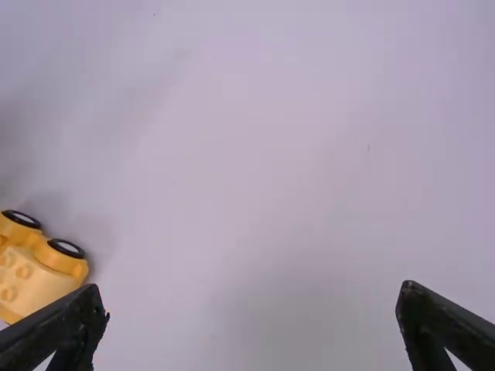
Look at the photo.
**Question:** After going 4 centimetres forward, am I still short of the orange-yellow vehicle at pixel <42, 268>? Answer yes or no.
**Answer:** yes

